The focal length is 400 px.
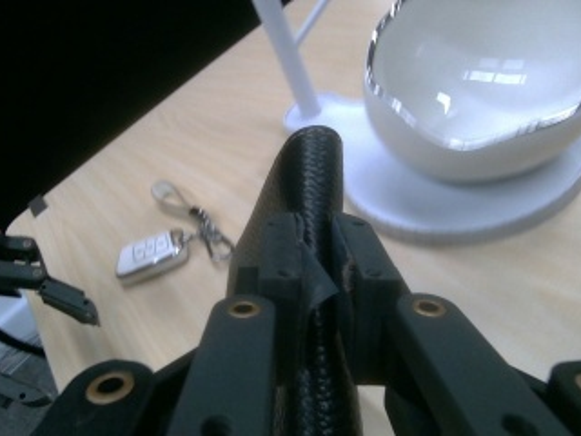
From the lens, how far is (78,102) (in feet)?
2.06

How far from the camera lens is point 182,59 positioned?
74.8cm

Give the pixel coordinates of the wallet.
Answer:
(304, 171)

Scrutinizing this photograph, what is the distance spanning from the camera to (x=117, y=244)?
380mm

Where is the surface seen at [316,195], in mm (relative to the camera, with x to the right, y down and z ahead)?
(9, -8, 144)

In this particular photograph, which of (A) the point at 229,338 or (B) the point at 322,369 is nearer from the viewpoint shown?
(A) the point at 229,338

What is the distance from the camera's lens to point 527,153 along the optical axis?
21.1cm

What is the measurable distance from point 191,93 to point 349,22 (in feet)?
0.76

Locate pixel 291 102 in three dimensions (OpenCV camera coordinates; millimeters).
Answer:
(1, -128, 437)

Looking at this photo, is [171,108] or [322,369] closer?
[322,369]

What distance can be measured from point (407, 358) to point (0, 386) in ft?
0.76

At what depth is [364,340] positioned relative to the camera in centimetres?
7.9

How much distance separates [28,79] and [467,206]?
62.6 centimetres

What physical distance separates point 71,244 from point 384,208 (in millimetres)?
325

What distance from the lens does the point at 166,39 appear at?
723 millimetres

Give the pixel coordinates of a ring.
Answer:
[220,249]

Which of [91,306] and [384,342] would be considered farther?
[91,306]

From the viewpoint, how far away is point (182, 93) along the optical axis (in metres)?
0.55

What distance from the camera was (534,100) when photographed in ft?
0.79
